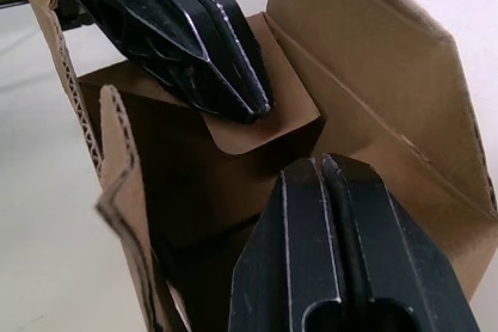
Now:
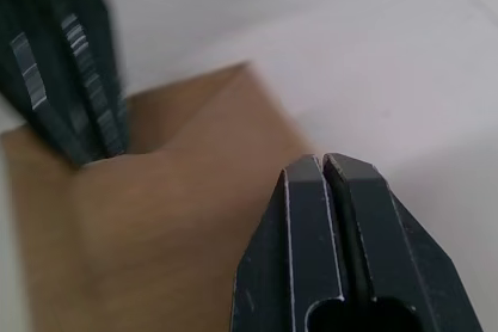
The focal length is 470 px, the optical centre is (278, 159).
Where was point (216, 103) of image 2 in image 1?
hidden
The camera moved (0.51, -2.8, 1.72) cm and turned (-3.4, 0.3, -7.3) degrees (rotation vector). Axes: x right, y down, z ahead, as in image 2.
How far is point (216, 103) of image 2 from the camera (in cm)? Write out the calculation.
Match in image 1: hidden, so can't triangulate
Estimated depth ≈ 12.6 cm
